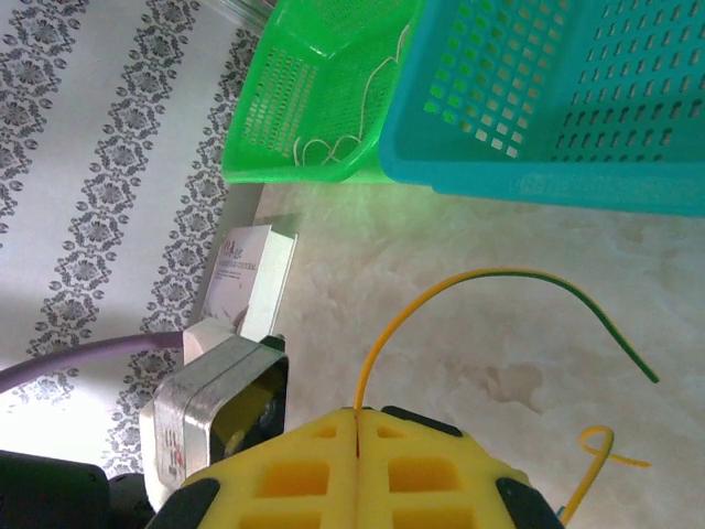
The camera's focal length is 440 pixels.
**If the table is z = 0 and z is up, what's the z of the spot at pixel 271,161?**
3.8 cm

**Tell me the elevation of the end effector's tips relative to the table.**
18.6 cm

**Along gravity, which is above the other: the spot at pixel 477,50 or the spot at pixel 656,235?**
the spot at pixel 477,50

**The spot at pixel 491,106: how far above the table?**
4.6 cm

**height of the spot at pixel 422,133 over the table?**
8.8 cm

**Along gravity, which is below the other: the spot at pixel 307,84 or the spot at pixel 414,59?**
the spot at pixel 307,84

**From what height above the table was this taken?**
24.9 cm

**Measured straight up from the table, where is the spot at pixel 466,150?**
5.5 cm

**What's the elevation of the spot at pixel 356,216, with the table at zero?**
0.0 cm

